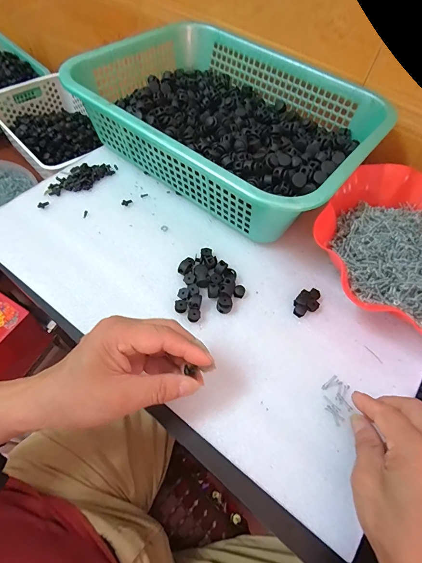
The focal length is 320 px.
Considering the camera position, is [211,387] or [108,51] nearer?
[211,387]

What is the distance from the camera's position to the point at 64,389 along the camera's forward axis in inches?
9.21

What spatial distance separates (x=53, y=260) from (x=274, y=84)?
0.445 meters

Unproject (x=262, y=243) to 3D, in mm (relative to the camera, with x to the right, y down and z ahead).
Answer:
(66, -49, 410)

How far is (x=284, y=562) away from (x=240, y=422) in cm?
28.1

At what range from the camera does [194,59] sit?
562 mm

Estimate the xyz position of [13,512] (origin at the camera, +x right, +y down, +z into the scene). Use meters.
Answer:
(-0.206, 0.240, 0.331)

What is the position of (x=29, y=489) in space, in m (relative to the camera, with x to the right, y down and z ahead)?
(-0.212, 0.244, 0.373)

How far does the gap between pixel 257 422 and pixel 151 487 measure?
9.82 inches

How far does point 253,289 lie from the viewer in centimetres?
37.8

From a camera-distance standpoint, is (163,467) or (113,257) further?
(163,467)

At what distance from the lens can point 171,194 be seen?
1.485ft

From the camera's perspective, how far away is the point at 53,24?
45.98 inches

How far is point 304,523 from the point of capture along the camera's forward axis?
26.3 cm

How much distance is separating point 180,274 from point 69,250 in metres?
0.144

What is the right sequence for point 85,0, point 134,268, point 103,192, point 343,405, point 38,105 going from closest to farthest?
point 343,405 → point 134,268 → point 103,192 → point 38,105 → point 85,0

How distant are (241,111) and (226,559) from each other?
0.638 m

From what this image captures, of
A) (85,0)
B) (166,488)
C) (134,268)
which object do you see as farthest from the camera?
(85,0)

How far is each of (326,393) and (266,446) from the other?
80 mm

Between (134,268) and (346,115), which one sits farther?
(346,115)

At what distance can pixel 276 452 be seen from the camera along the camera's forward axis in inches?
11.34

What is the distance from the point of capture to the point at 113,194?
441mm

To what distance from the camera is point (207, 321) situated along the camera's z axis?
352 mm
